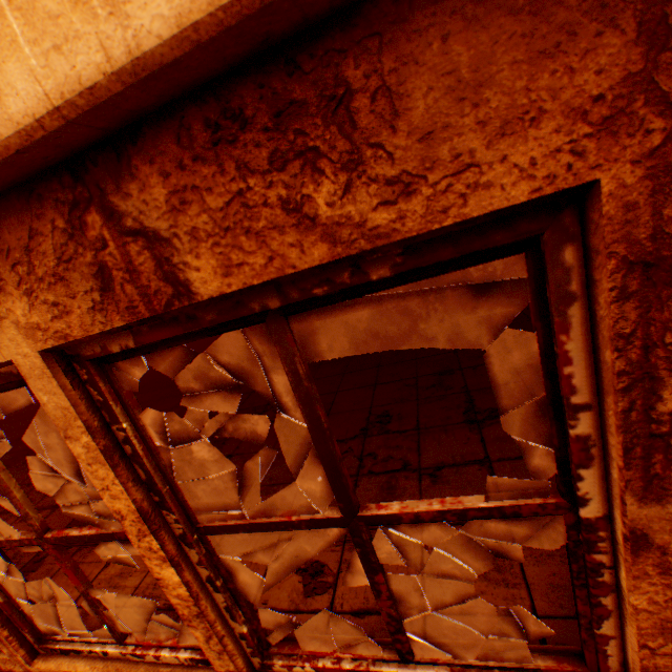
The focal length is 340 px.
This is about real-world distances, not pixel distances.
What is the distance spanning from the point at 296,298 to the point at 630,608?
1161 millimetres

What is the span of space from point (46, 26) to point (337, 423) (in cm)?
375

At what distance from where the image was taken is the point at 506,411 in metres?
3.20

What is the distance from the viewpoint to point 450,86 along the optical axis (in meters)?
0.55

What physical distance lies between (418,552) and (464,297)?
18.2ft

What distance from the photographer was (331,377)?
5.22 meters

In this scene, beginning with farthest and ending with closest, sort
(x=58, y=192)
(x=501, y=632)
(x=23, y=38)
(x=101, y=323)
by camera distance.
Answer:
(x=501, y=632) > (x=101, y=323) > (x=58, y=192) > (x=23, y=38)

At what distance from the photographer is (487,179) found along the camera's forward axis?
58cm

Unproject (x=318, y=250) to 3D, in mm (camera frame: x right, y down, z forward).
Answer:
(-35, -175, 688)

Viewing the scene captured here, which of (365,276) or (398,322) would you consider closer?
(365,276)

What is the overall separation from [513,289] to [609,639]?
6.23 metres

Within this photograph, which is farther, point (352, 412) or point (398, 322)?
point (398, 322)

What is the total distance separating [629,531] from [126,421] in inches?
54.9

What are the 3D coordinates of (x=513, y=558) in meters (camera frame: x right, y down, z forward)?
(1.04, 1.30, 1.97)

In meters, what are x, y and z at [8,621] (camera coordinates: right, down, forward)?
(-1.71, 1.49, 1.76)

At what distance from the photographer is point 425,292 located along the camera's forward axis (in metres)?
8.09

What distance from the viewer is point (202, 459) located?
414cm

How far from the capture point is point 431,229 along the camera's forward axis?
2.07 feet

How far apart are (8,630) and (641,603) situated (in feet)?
9.08

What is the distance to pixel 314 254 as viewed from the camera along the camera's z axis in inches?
27.3

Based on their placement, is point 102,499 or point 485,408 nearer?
point 485,408

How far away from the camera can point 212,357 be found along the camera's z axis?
8.85 m

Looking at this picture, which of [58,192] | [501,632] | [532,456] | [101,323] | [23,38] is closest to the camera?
[23,38]
